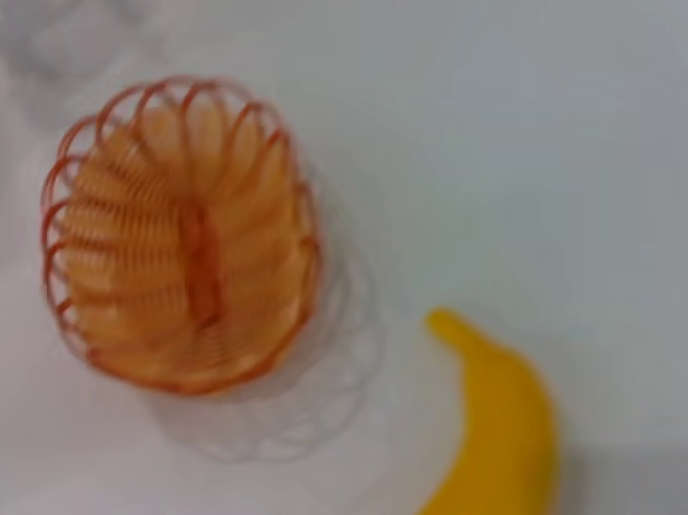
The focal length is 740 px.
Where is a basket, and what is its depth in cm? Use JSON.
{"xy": [179, 231], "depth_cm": 37.7}
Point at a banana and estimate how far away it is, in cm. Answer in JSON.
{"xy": [502, 478], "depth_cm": 28.7}
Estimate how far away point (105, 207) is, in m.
0.37
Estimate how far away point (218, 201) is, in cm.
38.3
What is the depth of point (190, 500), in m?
0.30
